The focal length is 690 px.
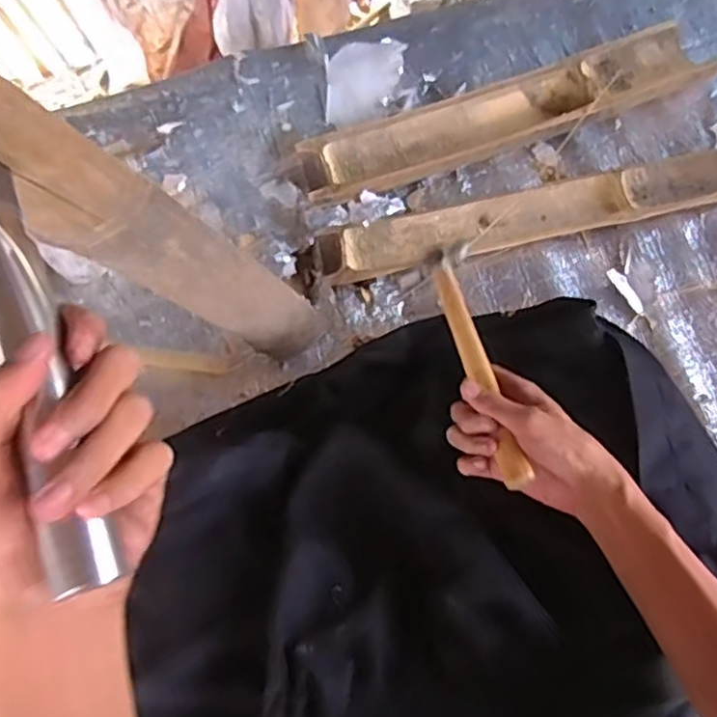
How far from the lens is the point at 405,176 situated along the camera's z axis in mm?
839

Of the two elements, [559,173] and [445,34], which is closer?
[559,173]

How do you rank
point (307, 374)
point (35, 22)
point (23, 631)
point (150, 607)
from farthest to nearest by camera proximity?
1. point (35, 22)
2. point (307, 374)
3. point (150, 607)
4. point (23, 631)

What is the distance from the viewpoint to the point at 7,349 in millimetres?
339

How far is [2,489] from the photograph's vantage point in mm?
315

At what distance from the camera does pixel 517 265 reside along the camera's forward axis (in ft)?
2.624

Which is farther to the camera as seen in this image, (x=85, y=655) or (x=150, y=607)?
(x=150, y=607)

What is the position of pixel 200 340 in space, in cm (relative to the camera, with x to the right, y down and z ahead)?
(-18.2, -2.2, 83.8)

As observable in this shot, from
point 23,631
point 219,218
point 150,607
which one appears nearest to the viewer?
point 23,631

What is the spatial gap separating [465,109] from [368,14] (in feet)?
2.848

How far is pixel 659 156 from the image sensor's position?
32.23 inches

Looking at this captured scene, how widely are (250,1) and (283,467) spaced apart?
1.072m

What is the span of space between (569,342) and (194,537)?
35.8cm

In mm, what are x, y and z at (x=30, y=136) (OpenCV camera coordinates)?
(-168, -116, 378)

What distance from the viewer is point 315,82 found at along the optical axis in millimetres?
945

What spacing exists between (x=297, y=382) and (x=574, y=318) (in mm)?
324

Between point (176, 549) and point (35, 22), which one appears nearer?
point (176, 549)

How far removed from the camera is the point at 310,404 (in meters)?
0.757

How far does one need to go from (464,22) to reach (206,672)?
839 mm

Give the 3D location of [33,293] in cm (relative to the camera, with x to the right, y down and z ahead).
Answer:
(-15.3, -3.1, 35.0)

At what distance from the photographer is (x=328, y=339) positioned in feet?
2.677

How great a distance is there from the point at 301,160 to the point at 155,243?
1.351 feet

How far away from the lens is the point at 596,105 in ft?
2.609
